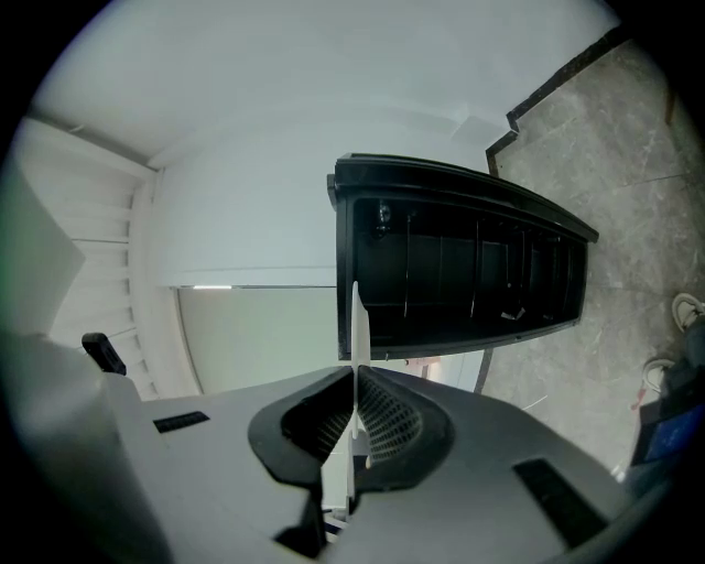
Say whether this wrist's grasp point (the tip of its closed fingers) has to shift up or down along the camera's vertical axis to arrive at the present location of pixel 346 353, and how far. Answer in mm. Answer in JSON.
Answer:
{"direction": "down", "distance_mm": 102}

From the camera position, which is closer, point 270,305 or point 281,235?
point 281,235

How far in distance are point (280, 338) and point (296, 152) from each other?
1.268 m

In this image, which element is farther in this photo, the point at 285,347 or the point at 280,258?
the point at 285,347

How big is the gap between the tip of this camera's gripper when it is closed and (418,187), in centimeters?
32.8

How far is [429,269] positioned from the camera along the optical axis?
65.1 cm

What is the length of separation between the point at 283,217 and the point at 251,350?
3.412 feet

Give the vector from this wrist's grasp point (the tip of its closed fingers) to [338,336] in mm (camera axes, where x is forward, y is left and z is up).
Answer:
(242, 31, -64)

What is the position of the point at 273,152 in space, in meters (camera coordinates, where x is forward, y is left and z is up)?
(0.814, 0.514, 0.813)

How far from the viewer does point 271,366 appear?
1156 millimetres

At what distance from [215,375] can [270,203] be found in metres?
1.555

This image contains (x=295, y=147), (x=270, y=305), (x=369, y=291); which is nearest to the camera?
(x=369, y=291)

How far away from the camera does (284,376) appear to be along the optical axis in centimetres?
116.9

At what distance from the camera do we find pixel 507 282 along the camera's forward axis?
26.18 inches

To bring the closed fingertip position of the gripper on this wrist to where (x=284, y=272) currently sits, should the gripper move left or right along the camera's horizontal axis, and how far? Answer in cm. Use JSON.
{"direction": "left", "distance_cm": 38.6}

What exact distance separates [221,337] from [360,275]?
130.9 cm

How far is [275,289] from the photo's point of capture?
1.111 m

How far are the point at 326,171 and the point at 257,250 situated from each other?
604 mm

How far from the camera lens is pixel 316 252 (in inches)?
34.31

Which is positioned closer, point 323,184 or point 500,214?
point 500,214

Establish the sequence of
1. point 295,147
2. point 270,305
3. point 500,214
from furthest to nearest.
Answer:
point 270,305, point 295,147, point 500,214

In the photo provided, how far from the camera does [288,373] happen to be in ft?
3.836

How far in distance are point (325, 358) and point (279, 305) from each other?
0.519 m

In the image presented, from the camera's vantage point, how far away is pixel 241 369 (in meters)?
1.140

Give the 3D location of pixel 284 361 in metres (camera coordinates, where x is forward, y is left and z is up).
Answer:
(1.158, 0.554, -0.615)

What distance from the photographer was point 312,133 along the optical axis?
2.666 ft

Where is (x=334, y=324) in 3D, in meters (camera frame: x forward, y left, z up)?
(1.149, 0.155, -0.296)
